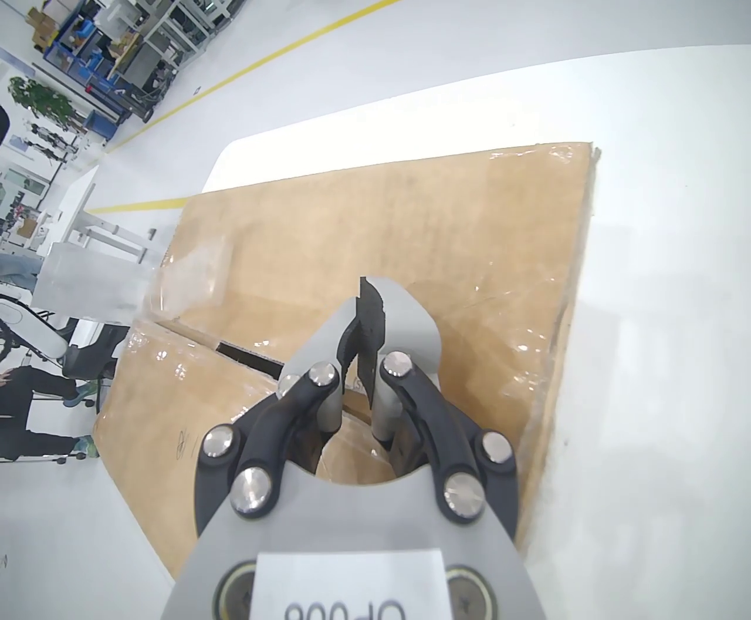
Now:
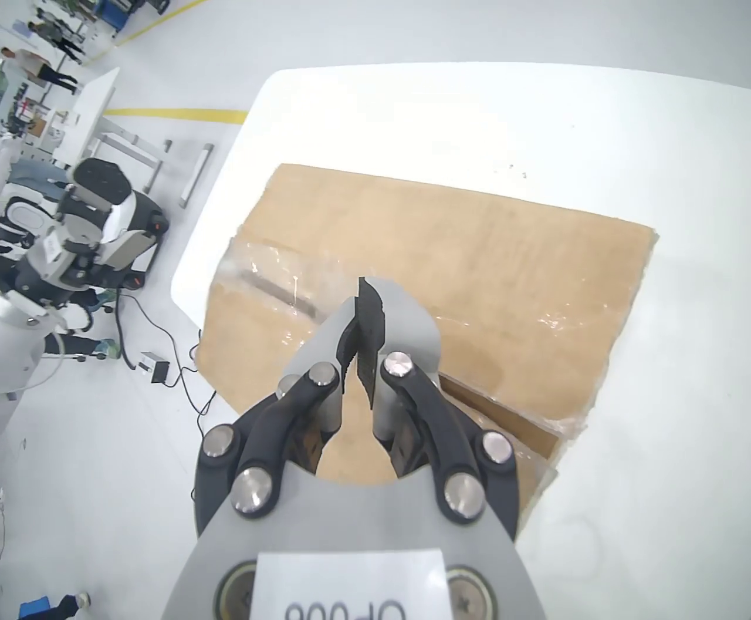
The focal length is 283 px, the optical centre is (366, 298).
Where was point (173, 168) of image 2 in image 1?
[156, 253]
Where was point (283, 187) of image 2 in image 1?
[192, 218]
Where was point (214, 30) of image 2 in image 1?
[194, 130]
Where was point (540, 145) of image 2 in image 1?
[482, 147]
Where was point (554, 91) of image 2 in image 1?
[486, 97]
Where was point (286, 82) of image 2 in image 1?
[238, 148]
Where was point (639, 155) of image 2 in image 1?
[589, 131]
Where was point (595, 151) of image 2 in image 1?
[540, 139]
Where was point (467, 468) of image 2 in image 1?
on the gripper
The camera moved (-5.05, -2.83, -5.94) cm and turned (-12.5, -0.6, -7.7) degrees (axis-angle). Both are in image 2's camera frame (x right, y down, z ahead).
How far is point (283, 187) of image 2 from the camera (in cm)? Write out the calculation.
Match in image 1: (192, 218)
Lens distortion: small
Without the rotation = (192, 218) rotated by (12.5, 0.6, 7.7) degrees = (196, 121)
Disparity in x = 196 - 283 = -87 px
Pixels from centre = 196 - 366 = -170 px
Depth = (focal length · move right - pixels from centre · move ahead) / disparity = (283 · (-5.05) - (-170) · (-5.94)) / (-87) = (-1429.15 - 1009.8) / (-87) = -2438.95 / (-87) = 28.0 cm
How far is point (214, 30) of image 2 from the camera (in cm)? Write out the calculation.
Match in image 1: (194, 130)
Lens distortion: too large to triangulate
Depth by eye ≈ 224.4 cm
